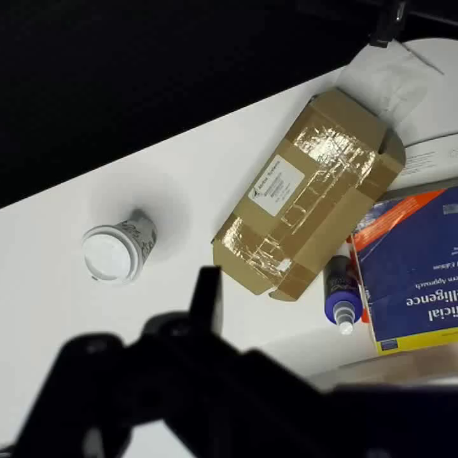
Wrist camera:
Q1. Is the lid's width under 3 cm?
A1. no

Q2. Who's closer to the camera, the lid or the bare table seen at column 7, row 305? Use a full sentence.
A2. Between the lid and the bare table, the one closer to the camera is the lid.

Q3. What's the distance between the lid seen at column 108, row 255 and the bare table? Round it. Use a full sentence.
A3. The distance separating the lid and the bare table is roughly 32 cm.

